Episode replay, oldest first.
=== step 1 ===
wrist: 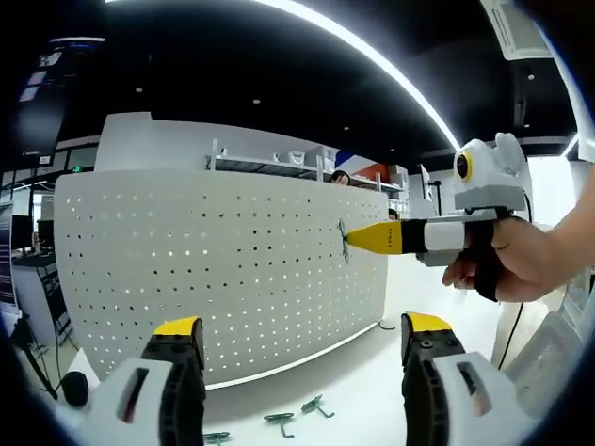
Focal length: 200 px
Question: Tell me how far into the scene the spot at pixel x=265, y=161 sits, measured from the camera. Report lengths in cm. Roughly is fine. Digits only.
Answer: 244

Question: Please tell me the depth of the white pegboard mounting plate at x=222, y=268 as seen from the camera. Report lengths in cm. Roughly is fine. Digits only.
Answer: 27

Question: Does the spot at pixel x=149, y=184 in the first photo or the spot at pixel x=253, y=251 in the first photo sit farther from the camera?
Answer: spot at pixel x=253, y=251 in the first photo

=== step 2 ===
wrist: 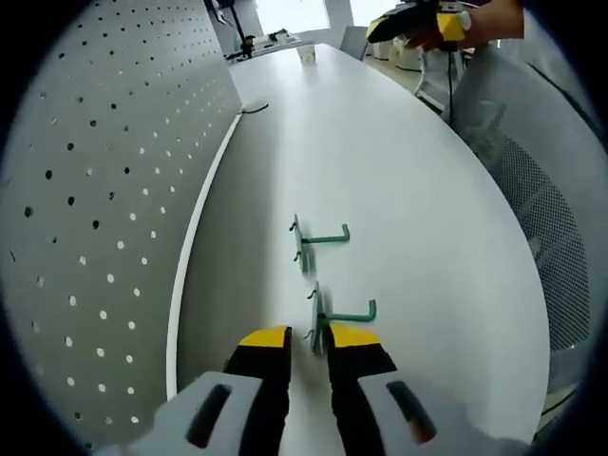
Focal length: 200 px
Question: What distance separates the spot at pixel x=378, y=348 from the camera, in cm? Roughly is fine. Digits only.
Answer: 8

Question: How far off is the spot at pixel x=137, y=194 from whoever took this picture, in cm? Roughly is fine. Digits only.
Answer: 11

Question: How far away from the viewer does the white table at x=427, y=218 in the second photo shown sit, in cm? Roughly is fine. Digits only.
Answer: 15

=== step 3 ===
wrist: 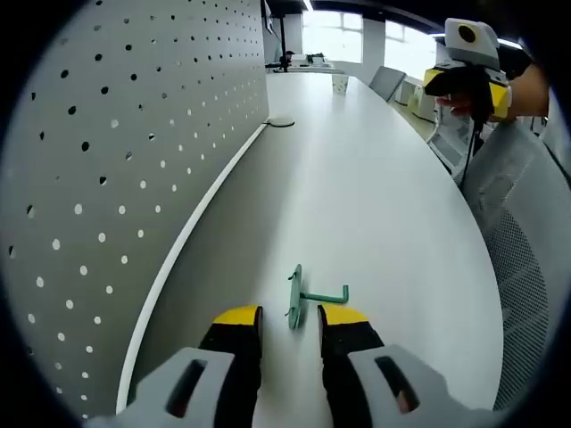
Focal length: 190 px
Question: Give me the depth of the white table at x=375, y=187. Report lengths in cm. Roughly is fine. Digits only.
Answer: 21

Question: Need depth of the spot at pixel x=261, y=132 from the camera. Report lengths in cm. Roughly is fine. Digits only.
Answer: 33

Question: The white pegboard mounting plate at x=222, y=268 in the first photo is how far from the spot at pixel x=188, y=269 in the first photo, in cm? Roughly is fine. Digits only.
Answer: 5

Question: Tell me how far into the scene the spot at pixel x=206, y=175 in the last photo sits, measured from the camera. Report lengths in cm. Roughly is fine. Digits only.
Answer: 19

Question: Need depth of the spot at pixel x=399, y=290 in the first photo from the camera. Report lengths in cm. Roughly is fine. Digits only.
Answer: 74

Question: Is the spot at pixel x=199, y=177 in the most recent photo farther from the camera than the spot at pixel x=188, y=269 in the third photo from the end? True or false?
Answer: false

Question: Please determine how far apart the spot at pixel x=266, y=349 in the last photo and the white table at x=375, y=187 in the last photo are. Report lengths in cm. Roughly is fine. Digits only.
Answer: 20

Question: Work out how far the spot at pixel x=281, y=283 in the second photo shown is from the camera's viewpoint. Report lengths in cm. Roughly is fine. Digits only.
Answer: 14

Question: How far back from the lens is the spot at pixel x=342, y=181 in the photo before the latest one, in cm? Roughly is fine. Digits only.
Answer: 19

